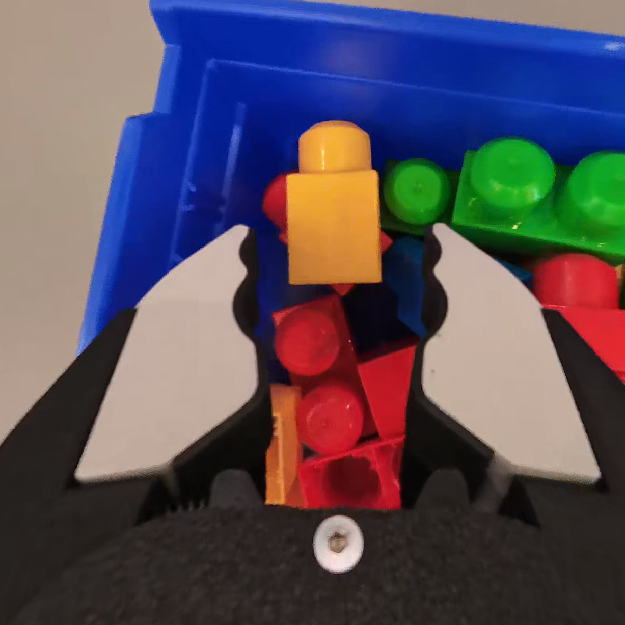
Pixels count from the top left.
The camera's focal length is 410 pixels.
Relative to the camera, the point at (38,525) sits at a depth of 62 millimeters.
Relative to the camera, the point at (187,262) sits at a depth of 108 millimeters.
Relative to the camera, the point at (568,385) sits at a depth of 72 millimeters.
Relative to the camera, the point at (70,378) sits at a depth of 81 millimeters.
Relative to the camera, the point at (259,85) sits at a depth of 132 millimeters.
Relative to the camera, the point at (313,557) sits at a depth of 53 millimeters.
